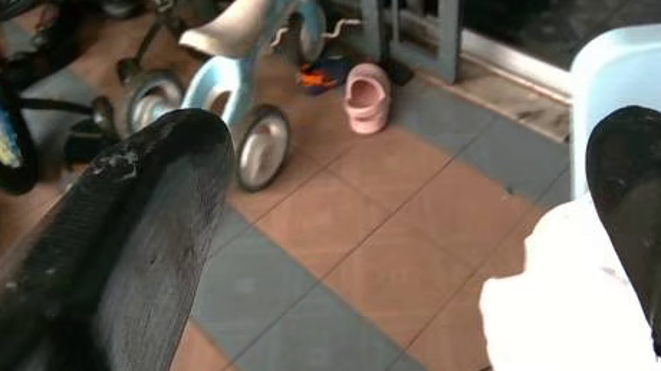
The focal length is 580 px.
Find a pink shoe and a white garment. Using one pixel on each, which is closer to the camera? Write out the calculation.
Pink shoe: pixel (367, 98), depth ~ 121.3 cm
White garment: pixel (581, 345), depth ~ 29.5 cm
Comparison: 29.5 < 121.3
Closer: white garment
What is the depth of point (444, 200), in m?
1.057
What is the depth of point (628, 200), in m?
0.087
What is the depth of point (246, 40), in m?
1.097
